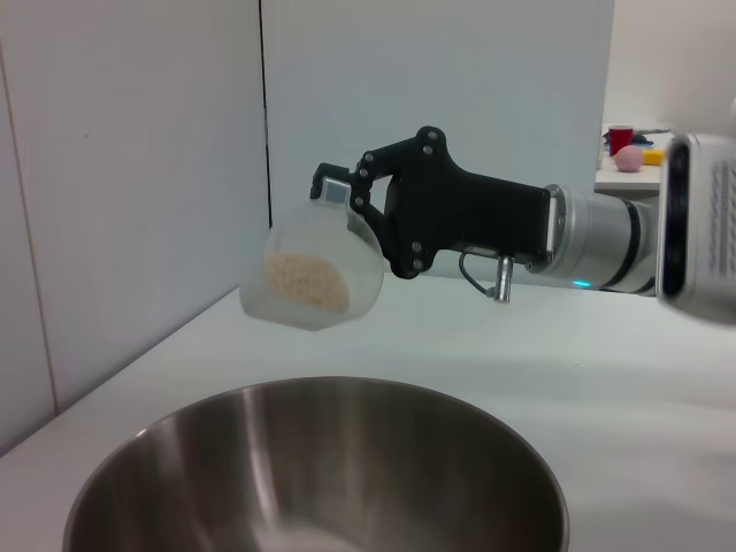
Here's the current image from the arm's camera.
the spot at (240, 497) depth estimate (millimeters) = 391
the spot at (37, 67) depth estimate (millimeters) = 509
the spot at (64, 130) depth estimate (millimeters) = 543
